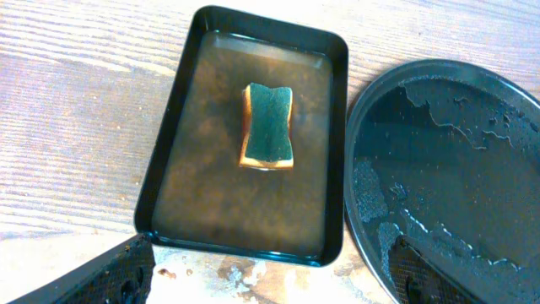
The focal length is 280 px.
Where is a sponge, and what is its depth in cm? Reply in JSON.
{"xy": [267, 146], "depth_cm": 28.0}
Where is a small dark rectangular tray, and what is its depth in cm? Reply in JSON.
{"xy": [216, 19], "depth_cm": 32.7}
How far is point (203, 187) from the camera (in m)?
0.282
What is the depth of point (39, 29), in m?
0.314
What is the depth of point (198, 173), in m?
0.286
